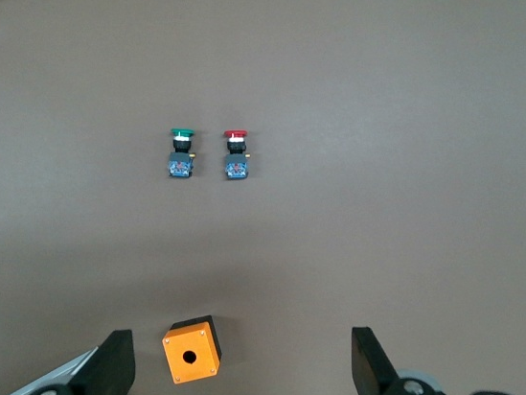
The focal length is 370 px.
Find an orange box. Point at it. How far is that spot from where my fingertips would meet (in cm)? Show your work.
Where the fingertips would meet: at (243, 335), depth ~ 16.4 cm
Orange box: at (192, 347), depth ~ 59.0 cm
Ahead = object depth - fingertip depth = 59.0 - 16.4 = 42.6 cm
Right of the fingertips ~ -11.0 cm
Down from the fingertips ~ 17.6 cm
Distance = sqrt(ahead**2 + right**2 + down**2) = sqrt(42.6**2 + (-11.0)**2 + 17.6**2) = 47.4 cm
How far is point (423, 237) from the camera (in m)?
0.635
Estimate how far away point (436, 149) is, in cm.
62.3
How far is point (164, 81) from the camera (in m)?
0.621
